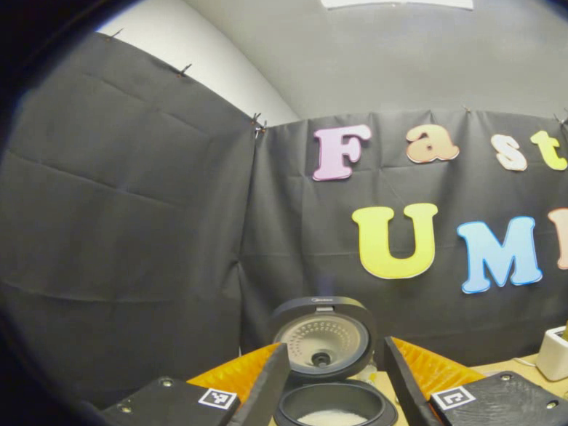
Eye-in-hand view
**Question:** Camera-to-spot at pixel (244, 81) range? A rough figure will do. Reply in plain English.
**Answer:** It's roughly 2.17 meters from the lens.

**Question:** Camera-to-spot at pixel (365, 178) range? A rough figure will do. Reply in plain English.
**Answer:** It's roughly 1.01 meters from the lens.

**Question:** Camera-to-spot at pixel (465, 318) range? A rough figure will do. Reply in plain English.
**Answer:** It's roughly 0.59 meters from the lens.

**Question:** Camera-to-spot at pixel (495, 202) range? A rough figure will do. Reply in plain English.
**Answer:** It's roughly 0.66 meters from the lens.

**Question:** Camera-to-spot at pixel (257, 275) range? A rough figure will do. Reply in plain English.
**Answer:** It's roughly 1.06 meters from the lens.

